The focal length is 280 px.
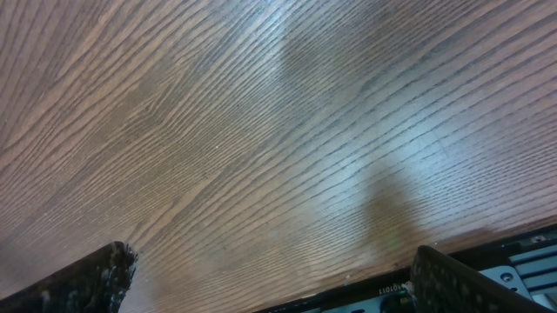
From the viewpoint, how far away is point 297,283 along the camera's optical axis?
0.353 metres

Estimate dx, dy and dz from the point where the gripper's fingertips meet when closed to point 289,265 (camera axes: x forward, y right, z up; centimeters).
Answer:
(24.4, 1.6, -9.8)

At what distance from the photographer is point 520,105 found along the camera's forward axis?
205 mm

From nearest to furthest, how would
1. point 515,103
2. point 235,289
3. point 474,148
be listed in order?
point 515,103 < point 474,148 < point 235,289

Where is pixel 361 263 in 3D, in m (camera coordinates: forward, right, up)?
(0.314, 0.096, -0.120)

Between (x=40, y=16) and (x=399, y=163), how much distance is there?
33.2 cm

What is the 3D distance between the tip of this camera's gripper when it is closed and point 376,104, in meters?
0.169

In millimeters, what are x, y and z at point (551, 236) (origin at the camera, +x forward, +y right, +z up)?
(244, 240, -70)

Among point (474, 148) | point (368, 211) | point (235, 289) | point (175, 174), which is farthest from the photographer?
point (235, 289)

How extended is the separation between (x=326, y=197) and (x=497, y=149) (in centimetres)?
14.6

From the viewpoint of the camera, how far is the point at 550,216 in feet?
0.800

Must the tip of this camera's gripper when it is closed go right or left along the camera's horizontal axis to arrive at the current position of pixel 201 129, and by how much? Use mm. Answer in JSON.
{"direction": "left", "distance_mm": 70}

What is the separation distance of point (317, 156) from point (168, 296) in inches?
13.26

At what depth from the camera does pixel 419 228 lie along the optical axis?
27.6 centimetres

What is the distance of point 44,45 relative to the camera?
0.250 meters

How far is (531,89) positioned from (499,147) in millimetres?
47

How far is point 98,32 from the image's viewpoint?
23.5 centimetres

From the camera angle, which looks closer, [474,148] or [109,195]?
[474,148]

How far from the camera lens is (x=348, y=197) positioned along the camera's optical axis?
10.76 inches

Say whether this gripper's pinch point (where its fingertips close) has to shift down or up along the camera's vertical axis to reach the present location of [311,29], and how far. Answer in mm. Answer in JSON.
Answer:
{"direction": "up", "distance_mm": 127}

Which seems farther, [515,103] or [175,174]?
[175,174]

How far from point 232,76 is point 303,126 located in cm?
7.2

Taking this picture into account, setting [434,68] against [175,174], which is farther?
[175,174]

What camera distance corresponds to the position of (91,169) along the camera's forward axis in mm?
318

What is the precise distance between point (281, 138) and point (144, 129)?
0.449 feet

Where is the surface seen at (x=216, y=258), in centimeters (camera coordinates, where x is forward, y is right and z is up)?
(35.8, -7.6, -13.1)

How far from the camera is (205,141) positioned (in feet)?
0.887
